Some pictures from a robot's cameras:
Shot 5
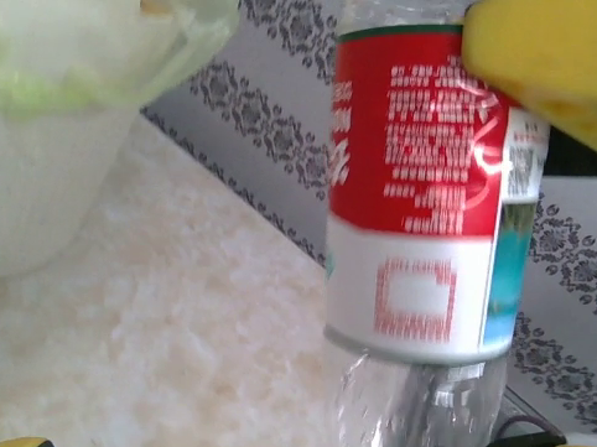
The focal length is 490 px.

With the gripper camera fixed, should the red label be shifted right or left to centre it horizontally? left
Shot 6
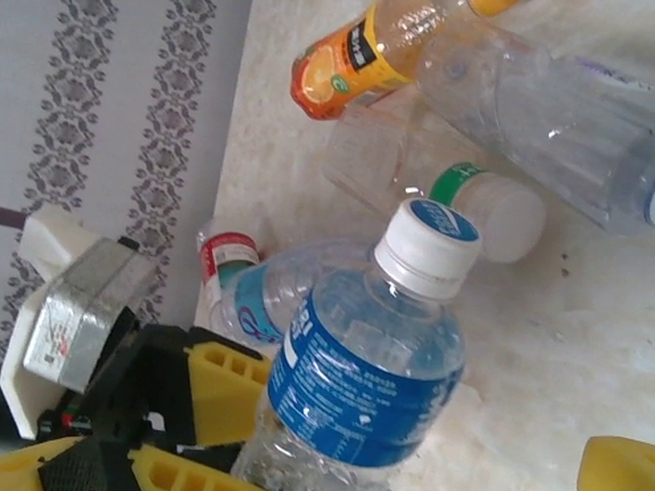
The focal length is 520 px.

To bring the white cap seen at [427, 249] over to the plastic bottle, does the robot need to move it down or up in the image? down
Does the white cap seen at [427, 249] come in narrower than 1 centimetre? no
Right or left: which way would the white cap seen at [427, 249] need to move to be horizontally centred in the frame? left
